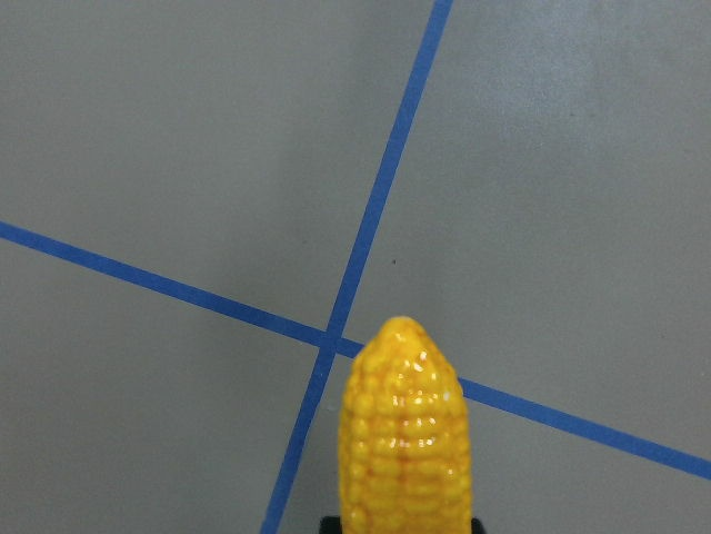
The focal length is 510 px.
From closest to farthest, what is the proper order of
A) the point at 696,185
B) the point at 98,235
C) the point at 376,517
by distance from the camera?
the point at 376,517, the point at 696,185, the point at 98,235

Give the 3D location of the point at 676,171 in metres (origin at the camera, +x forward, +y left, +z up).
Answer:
(0.289, -0.181, 0.053)

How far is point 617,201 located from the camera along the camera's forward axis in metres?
0.293

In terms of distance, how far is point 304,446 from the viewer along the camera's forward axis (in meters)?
0.311

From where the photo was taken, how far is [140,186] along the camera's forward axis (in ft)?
1.042

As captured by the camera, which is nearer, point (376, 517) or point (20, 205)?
point (376, 517)

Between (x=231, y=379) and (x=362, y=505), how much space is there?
20.3cm

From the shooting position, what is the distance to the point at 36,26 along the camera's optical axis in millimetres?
322

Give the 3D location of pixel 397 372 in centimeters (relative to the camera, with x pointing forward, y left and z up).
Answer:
(13.4, -1.1, -2.8)

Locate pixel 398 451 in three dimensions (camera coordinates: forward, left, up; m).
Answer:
(0.126, -0.010, -0.046)

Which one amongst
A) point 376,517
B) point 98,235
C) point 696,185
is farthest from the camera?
point 98,235

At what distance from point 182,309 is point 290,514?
14.1cm

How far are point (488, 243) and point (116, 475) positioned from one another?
0.271 metres

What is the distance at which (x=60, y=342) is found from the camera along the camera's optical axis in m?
0.324

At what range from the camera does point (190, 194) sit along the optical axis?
315 mm

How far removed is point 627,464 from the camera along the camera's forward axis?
11.59 inches

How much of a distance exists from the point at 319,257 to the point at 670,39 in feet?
0.773

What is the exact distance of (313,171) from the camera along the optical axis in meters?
0.308

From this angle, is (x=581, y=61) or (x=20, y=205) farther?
(x=20, y=205)

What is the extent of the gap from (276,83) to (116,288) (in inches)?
6.32

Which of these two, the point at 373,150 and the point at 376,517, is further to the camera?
the point at 373,150

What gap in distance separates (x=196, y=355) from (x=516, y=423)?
196 mm

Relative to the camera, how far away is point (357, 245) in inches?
12.06
